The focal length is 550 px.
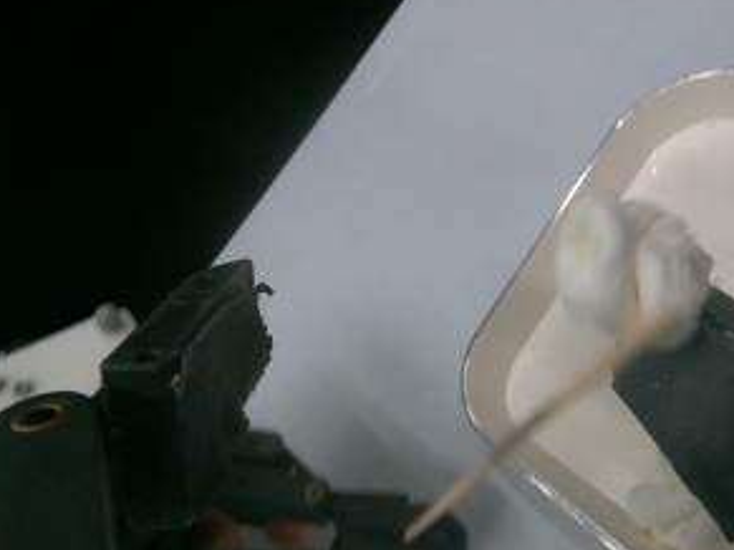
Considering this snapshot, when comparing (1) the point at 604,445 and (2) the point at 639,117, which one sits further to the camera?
(2) the point at 639,117

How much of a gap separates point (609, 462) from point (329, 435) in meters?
0.135

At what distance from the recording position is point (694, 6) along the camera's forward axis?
0.760 feet

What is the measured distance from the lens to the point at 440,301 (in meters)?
0.253

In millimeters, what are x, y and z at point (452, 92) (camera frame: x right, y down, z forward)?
(53, -113, 336)

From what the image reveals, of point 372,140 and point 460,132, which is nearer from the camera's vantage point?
point 460,132

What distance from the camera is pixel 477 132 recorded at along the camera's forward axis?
297 mm

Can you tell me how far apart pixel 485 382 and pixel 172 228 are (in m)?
0.674

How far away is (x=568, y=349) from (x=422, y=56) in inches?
10.61

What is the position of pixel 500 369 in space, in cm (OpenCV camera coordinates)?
(4.9, 3.5, 20.1)

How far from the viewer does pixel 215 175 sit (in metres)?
0.755

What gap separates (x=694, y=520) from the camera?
0.138 meters

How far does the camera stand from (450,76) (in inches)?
13.72

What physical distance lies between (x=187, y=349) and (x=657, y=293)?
64 millimetres

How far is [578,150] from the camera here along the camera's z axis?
9.39 inches

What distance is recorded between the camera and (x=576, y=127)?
0.808ft

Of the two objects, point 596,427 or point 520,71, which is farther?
point 520,71
